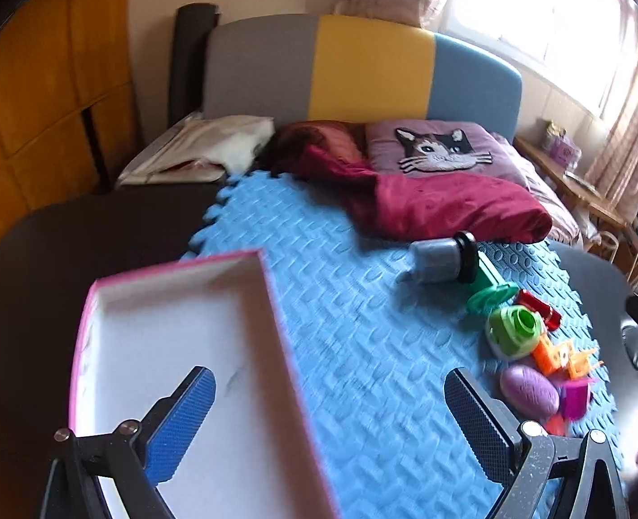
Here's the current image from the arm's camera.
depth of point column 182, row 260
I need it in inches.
approximately 11.2 inches
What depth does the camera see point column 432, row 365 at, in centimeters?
approximately 21.5 centimeters
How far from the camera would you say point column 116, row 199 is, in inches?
approximately 15.8 inches
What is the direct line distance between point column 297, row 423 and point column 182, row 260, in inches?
approximately 8.4 inches
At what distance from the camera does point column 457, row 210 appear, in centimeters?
approximately 33.3 centimeters
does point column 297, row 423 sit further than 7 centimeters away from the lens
yes
